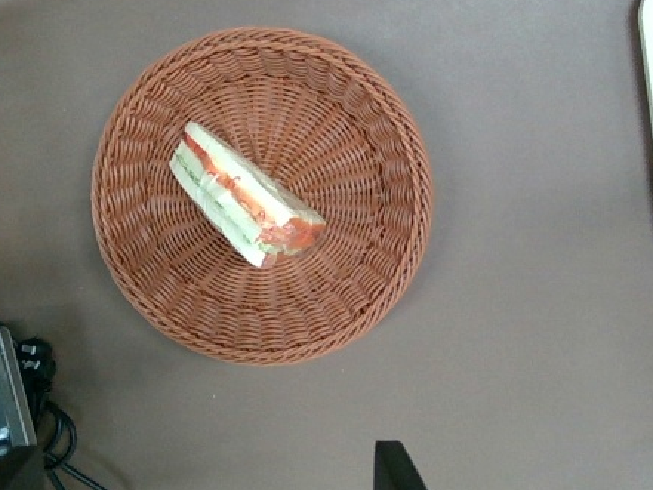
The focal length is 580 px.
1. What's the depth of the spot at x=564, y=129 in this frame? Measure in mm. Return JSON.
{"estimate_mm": 537}
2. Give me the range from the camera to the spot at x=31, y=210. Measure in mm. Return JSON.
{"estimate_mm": 533}
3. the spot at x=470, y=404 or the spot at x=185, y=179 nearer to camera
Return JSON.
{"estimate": "spot at x=185, y=179"}
